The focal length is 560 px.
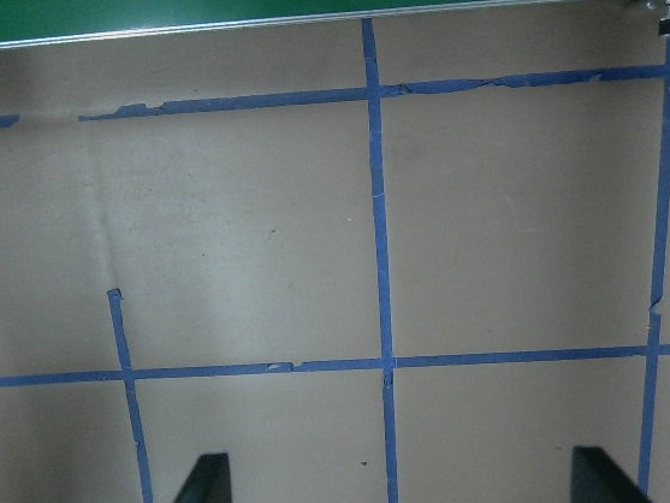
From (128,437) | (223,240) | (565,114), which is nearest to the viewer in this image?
(565,114)

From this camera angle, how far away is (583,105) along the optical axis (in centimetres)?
44.7

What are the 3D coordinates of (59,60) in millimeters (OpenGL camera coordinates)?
(-228, 158, -473)

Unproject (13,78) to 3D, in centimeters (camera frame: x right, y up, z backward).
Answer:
(-26.9, 14.5, -47.9)

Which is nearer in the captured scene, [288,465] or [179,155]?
[179,155]

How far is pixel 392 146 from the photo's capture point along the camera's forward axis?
0.467 meters

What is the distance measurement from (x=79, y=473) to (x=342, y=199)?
15.16 inches

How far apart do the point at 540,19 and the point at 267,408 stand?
415mm

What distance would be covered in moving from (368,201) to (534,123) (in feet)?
0.497

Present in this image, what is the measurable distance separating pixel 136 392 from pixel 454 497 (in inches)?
12.81

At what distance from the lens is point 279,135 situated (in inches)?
18.62

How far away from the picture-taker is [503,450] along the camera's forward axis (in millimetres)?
525

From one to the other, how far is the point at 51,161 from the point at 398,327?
33.8 cm

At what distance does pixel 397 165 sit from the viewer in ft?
1.544

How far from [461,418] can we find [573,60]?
1.079 feet

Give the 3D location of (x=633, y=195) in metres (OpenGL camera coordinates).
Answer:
(0.252, 0.047, -0.461)

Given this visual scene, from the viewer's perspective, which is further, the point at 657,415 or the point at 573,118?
the point at 657,415

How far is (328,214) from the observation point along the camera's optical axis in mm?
485

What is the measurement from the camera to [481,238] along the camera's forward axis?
0.479m

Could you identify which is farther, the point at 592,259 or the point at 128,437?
the point at 128,437

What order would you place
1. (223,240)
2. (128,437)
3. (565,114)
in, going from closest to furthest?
(565,114), (223,240), (128,437)

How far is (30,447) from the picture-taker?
0.563 m

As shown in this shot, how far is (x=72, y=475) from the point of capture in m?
0.567
